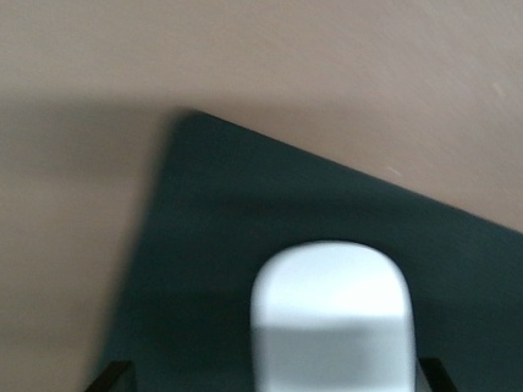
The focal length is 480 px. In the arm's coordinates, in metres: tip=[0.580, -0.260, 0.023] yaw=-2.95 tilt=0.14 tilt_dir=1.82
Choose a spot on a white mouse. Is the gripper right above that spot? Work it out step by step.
White mouse: at (330, 309)
Where the gripper would land: (280, 342)
Offset right in the image ≈ 0.019 m
Offset up in the image ≈ 0.014 m
Image right, in the arm's axes = (cos(yaw), sin(yaw)) = (cos(-2.95), sin(-2.95)) = (-0.982, -0.190)
Image up, in the arm's axes = (-sin(yaw), cos(yaw)) = (0.190, -0.982)
Move = offset right · image right + offset up · image up = 0.019 · (-0.982, -0.190) + 0.014 · (0.190, -0.982) = (-0.016, -0.017) m
New position = tip + move = (0.580, -0.260) + (-0.016, -0.017) = (0.564, -0.277) m
Length of the move = √((-0.016)² + (-0.017)²) = 0.023 m
Lined up (within 0.02 m)? 0.023 ≥ 0.02, so no
